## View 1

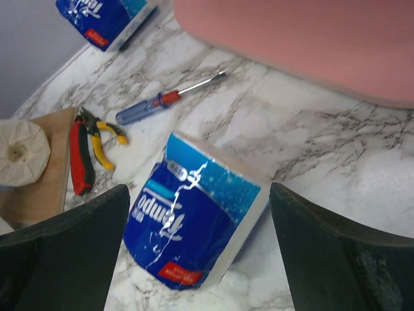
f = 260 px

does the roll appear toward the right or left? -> Left
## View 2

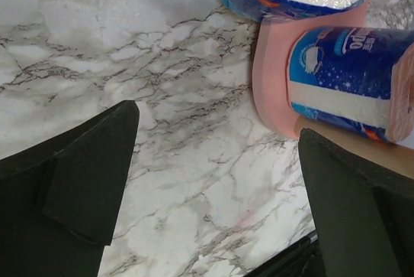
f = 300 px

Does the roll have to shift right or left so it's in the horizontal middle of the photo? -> Left
